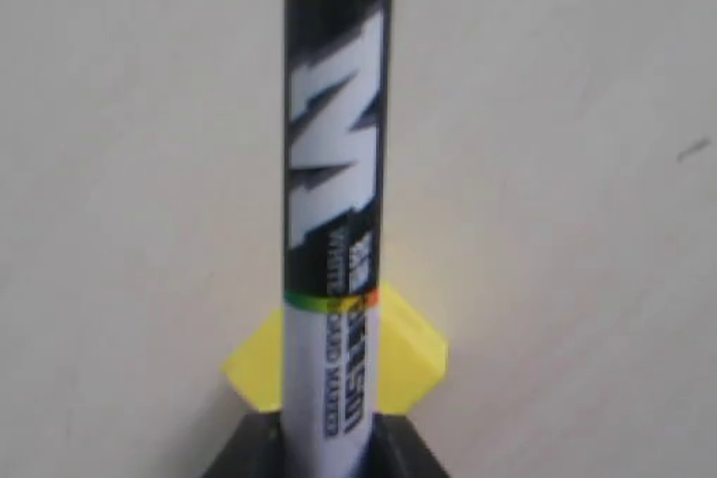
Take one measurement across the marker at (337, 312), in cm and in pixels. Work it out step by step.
True span ≈ 1.4 cm
Opposite edges: (283, 312), (377, 313)
Span in the image = √((377 − 283)² + (313 − 312)²) = 94 px
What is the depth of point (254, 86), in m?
0.30
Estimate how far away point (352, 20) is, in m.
0.09
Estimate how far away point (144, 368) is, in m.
0.34
